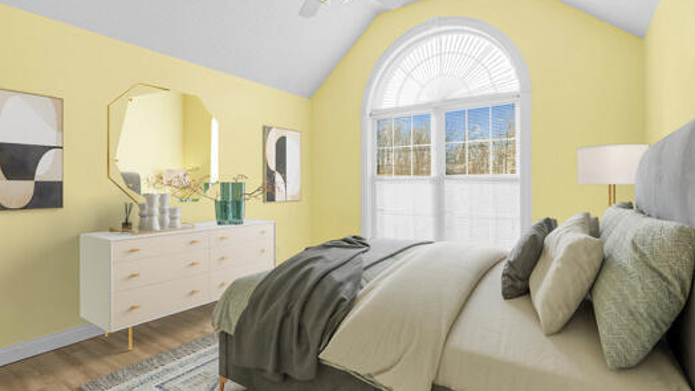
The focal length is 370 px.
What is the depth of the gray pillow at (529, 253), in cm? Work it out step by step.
Opposite edges: (543, 218), (507, 299)
Physical size ≈ 38.0 cm
Apparent size = √((543 - 507)² + (299 - 218)²) = 89 px
Distance from the camera = focal length · physical size / apparent size = 370 · 38.0 / 89 = 158.0 cm
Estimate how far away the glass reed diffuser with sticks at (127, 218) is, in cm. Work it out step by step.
Opposite edges: (128, 202), (126, 231)
Physical size ≈ 22.5 cm
Apparent size = √((128 - 126)² + (231 - 202)²) = 29 px
Distance from the camera = focal length · physical size / apparent size = 370 · 22.5 / 29 = 287.1 cm
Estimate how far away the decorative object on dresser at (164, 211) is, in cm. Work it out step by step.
Opposite edges: (164, 192), (163, 229)
Physical size ≈ 29.1 cm
Apparent size = √((164 - 163)² + (229 - 192)²) = 37 px
Distance from the camera = focal length · physical size / apparent size = 370 · 29.1 / 37 = 291.0 cm
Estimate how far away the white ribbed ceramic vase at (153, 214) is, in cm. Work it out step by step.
Opposite edges: (151, 193), (152, 231)
Physical size ≈ 28.9 cm
Apparent size = √((152 - 151)² + (231 - 193)²) = 38 px
Distance from the camera = focal length · physical size / apparent size = 370 · 28.9 / 38 = 281.4 cm
